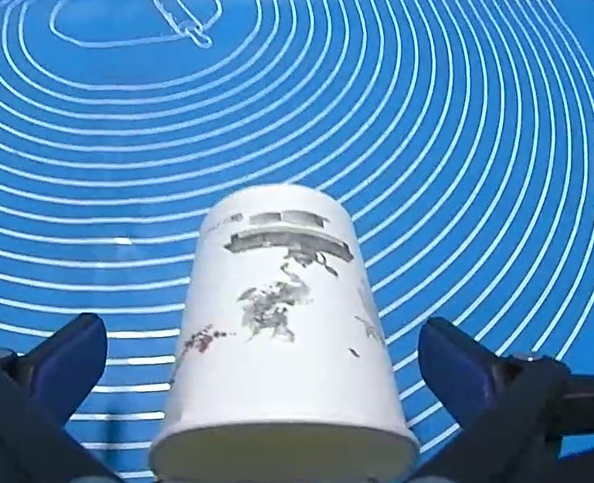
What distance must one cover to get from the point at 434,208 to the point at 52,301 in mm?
159

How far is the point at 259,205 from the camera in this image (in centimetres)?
16.8

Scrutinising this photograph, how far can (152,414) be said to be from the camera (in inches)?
7.12

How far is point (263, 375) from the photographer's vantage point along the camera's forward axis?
0.121m

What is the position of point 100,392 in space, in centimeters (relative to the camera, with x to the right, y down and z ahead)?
(-6.5, 5.2, 18.2)

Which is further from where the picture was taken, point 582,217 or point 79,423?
point 582,217

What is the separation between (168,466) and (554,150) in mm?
243

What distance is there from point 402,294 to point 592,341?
8.4 centimetres

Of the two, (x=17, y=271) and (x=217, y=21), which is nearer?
(x=17, y=271)

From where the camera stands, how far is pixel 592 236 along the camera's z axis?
9.56 inches

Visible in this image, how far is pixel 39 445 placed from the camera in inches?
2.71

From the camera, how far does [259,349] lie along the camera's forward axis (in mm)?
128

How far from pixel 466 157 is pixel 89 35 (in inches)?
8.20

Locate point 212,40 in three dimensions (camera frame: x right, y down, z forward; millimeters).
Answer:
(-45, -106, 291)

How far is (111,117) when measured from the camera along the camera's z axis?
25.3 cm

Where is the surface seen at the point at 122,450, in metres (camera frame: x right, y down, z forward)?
(-0.055, 0.069, 0.173)

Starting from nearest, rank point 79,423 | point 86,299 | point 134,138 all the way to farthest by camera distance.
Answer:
1. point 79,423
2. point 86,299
3. point 134,138

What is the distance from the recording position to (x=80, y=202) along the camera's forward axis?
22.4 cm

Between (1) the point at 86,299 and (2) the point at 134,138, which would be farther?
(2) the point at 134,138

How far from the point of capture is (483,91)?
0.956 ft

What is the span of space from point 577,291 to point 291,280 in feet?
0.477

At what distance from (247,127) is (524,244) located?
0.134 m

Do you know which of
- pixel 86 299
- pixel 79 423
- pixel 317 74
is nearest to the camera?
pixel 79 423
